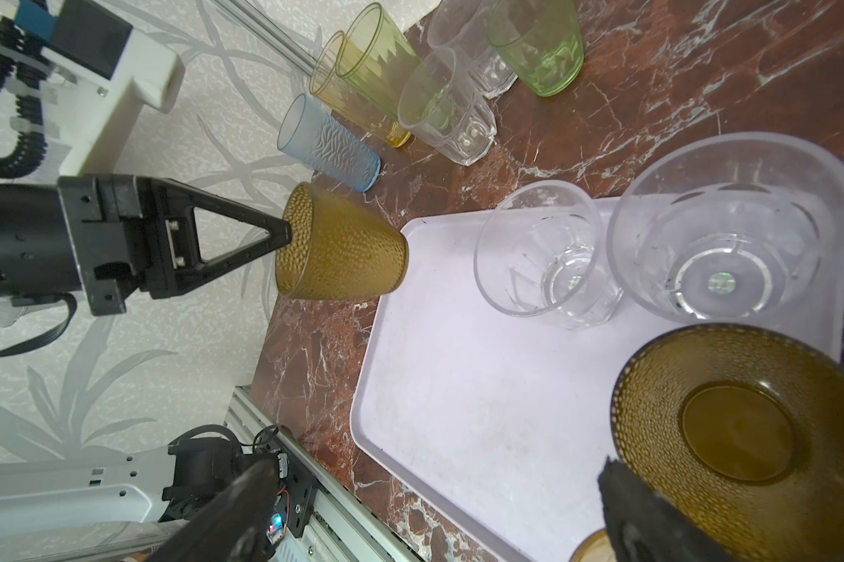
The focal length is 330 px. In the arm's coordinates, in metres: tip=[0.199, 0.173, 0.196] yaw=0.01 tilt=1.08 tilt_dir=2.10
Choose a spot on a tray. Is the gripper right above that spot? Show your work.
Tray: at (480, 414)
Spot straight below the gripper: (618, 455)
Gap right in the image ≈ -0.110 m
Gap up in the image ≈ 0.030 m
Image right, in the arm's axes = (cos(yaw), sin(yaw)) = (cos(0.01), sin(0.01)) = (1.000, 0.010)
Image up, in the arm's axes = (-sin(yaw), cos(yaw)) = (-0.010, 1.000)
Move = gap right · image right + gap up · image up = -0.110 · (1.000, 0.010) + 0.030 · (-0.010, 1.000) = (-0.110, 0.029) m
Target = tip + move = (0.199, 0.173) + (-0.110, 0.029) = (0.089, 0.202) m
Distance to move = √((-0.110)² + 0.029²) = 0.114 m
Lined up (within 0.02 m)? 0.114 ≥ 0.02, so no
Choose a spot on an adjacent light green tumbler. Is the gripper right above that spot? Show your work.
Adjacent light green tumbler: at (534, 32)
Spot straight below the gripper: (618, 455)
Gap right in the image ≈ 0.019 m (measured in the arm's xy plane; from this camera angle, the point appears left of the landing spot)
Gap up in the image ≈ 0.311 m
Image right, in the arm's axes = (cos(yaw), sin(yaw)) = (cos(0.01), sin(0.01)) = (1.000, 0.010)
Image up, in the arm's axes = (-sin(yaw), cos(yaw)) = (-0.010, 1.000)
Move = gap right · image right + gap up · image up = 0.019 · (1.000, 0.010) + 0.311 · (-0.010, 1.000) = (0.016, 0.311) m
Target = tip + move = (0.199, 0.173) + (0.016, 0.311) = (0.215, 0.484) m
Distance to move = √(0.016² + 0.311²) = 0.311 m
Lined up (within 0.02 m)? 0.311 ≥ 0.02, so no
